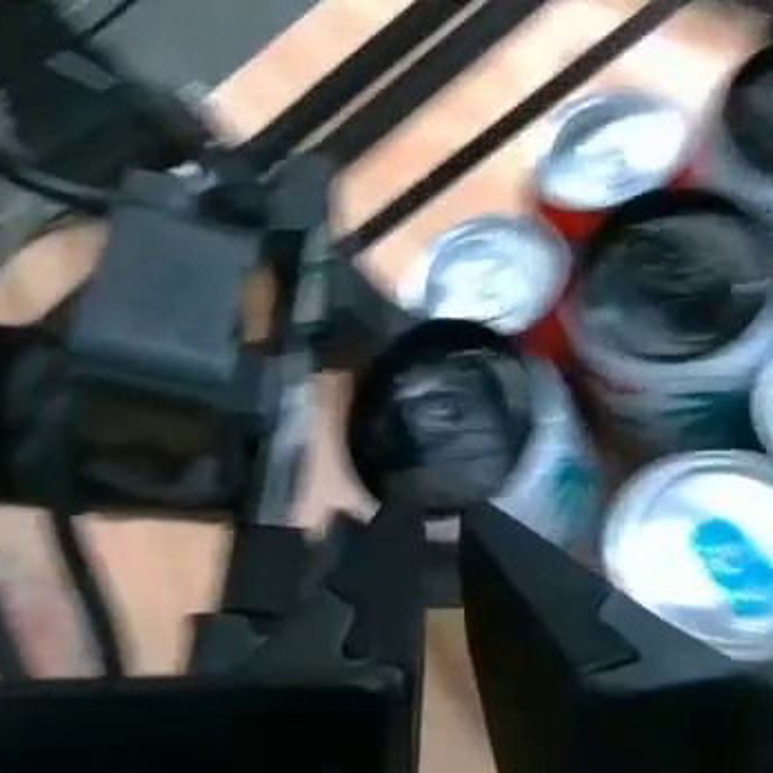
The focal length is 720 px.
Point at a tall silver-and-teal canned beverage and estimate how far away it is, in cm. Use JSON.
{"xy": [683, 309], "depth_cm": 18.9}
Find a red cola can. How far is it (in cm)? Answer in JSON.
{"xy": [614, 154], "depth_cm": 25.8}
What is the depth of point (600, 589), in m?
0.074
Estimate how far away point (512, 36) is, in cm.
54.0
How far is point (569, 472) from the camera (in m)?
0.198
